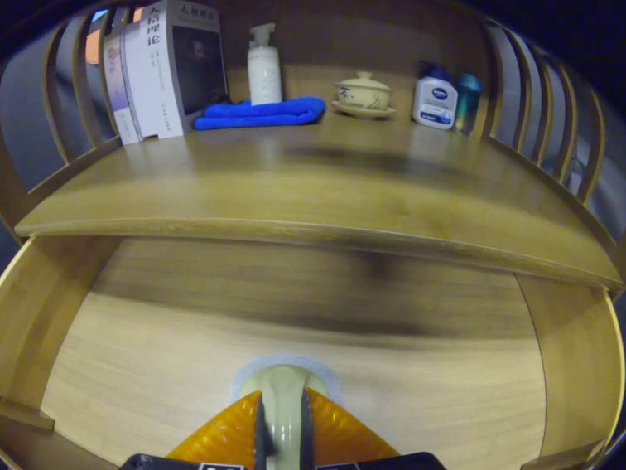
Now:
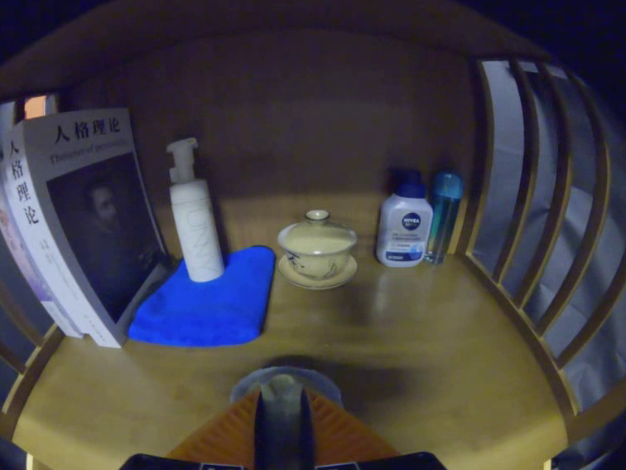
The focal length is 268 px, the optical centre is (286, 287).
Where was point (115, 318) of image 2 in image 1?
[186, 113]
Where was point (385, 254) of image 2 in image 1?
[419, 113]
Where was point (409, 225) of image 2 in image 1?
[438, 96]
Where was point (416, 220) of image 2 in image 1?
[444, 94]
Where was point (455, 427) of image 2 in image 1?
[493, 189]
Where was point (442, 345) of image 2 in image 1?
[469, 158]
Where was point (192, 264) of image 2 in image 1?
[257, 94]
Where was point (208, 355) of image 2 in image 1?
[267, 131]
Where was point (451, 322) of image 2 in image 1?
[476, 155]
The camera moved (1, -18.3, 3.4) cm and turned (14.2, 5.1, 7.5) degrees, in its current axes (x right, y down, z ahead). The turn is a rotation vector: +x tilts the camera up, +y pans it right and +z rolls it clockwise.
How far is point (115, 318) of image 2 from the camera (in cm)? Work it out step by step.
In image 1: (186, 113)
Lens distortion: too large to triangulate
Estimated depth ≈ 22.8 cm
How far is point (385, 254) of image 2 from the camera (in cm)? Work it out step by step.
In image 1: (419, 113)
Lens distortion: too large to triangulate
Estimated depth ≈ 31.1 cm
